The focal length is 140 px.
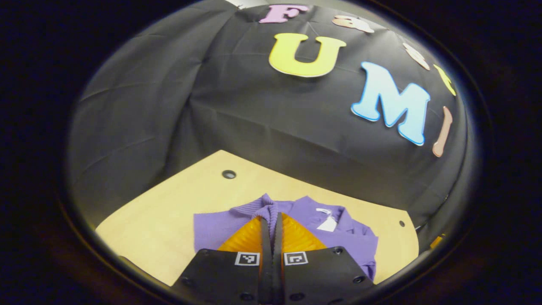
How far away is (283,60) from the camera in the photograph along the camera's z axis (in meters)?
0.480

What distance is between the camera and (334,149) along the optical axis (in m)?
0.494

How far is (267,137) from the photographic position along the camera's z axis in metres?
0.597

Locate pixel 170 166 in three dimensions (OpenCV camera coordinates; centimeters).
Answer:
(-77.6, 12.0, 83.8)

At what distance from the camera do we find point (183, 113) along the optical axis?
2.530 feet

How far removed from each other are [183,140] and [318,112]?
902 mm

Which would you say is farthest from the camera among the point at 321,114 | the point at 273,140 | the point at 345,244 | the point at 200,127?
the point at 200,127

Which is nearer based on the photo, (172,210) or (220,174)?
(172,210)

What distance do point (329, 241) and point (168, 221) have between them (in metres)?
0.433

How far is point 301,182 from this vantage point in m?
0.578

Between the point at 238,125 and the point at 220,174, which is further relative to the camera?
the point at 238,125

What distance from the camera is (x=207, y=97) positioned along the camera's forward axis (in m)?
0.666

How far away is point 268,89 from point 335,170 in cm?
48.0

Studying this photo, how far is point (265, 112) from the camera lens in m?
0.569

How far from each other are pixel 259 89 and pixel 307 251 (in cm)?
63.2

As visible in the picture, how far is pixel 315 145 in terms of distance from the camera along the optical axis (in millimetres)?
520

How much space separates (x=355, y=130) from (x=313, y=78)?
283 mm

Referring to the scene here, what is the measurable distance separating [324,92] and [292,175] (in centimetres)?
42.8

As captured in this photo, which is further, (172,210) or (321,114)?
(321,114)

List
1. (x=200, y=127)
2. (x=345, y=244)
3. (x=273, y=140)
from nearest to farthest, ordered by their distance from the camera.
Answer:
1. (x=345, y=244)
2. (x=273, y=140)
3. (x=200, y=127)

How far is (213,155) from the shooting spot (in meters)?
0.609

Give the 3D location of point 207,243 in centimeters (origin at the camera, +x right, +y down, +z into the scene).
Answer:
(-13.7, 22.1, 20.7)

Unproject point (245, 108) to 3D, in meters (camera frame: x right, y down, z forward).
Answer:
(-0.120, -0.232, 0.601)
